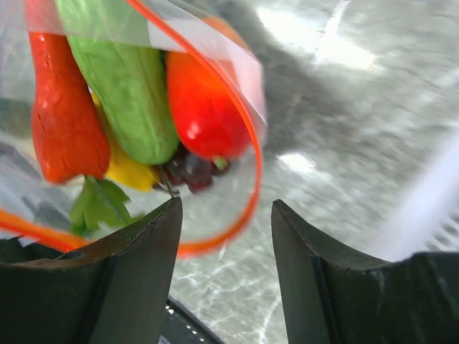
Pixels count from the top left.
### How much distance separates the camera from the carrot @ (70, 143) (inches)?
The carrot @ (70, 143) sits about 6.3 inches away.

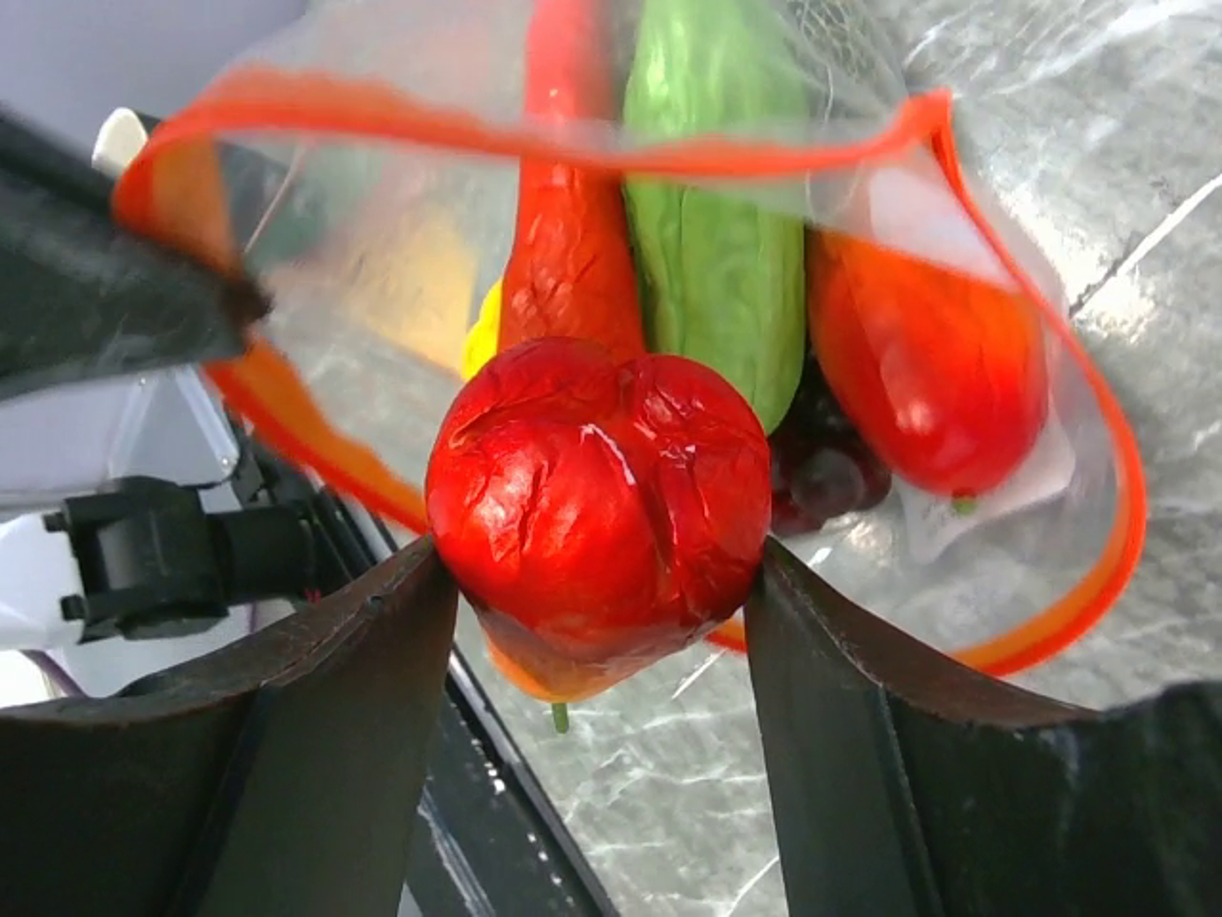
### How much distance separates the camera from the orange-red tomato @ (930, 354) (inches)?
The orange-red tomato @ (930, 354) sits about 6.8 inches away.

